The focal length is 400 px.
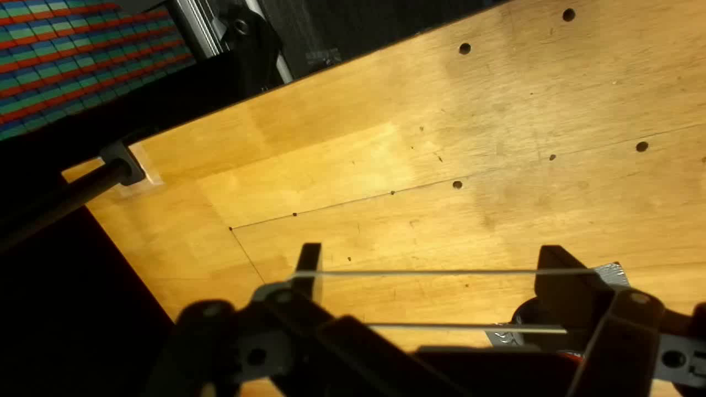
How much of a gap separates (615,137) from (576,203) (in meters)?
0.07

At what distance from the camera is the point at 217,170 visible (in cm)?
49.2

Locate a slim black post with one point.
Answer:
(67, 198)

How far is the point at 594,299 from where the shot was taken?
125mm

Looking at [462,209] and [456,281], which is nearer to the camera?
[462,209]

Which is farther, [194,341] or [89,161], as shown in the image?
[89,161]

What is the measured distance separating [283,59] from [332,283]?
94.7 cm

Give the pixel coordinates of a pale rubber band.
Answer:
[440, 272]

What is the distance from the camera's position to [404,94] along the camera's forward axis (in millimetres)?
381

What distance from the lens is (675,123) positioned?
33.3 cm

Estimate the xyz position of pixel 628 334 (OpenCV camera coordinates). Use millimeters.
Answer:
(62, 30, 92)

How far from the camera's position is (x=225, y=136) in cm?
46.3

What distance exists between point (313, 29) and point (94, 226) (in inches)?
33.55

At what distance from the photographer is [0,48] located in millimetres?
741

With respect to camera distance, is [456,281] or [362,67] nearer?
[362,67]

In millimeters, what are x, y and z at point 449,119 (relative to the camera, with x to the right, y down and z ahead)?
(89, -76, 382)

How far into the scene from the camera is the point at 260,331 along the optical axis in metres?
0.11

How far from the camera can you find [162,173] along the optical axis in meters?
0.52

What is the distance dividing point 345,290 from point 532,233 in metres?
0.24
